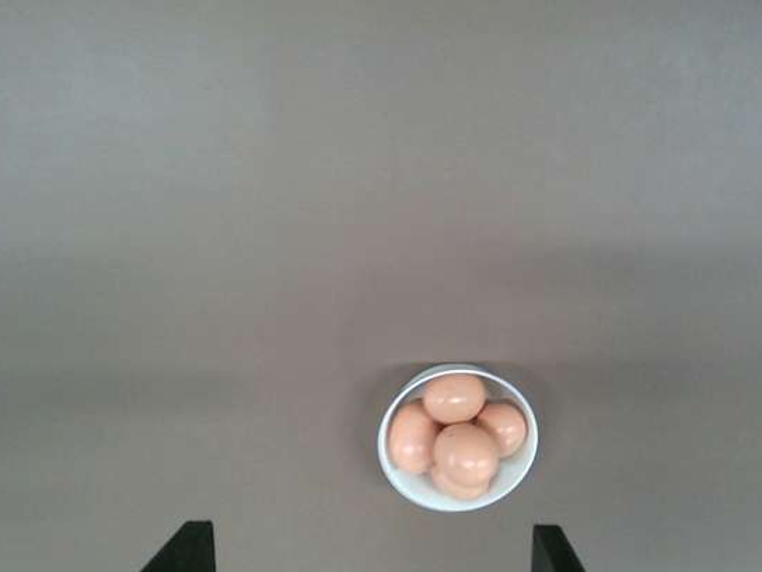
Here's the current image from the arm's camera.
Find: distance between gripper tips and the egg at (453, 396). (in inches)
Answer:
9.2 in
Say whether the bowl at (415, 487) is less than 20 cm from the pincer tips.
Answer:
no
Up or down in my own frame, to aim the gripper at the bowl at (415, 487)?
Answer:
down
